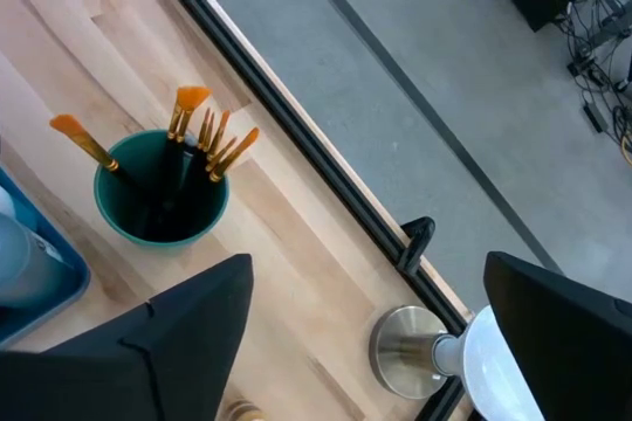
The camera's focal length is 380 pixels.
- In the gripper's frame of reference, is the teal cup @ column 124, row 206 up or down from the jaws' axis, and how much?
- Down 0.046 m
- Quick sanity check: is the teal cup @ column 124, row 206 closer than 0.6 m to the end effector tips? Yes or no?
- Yes
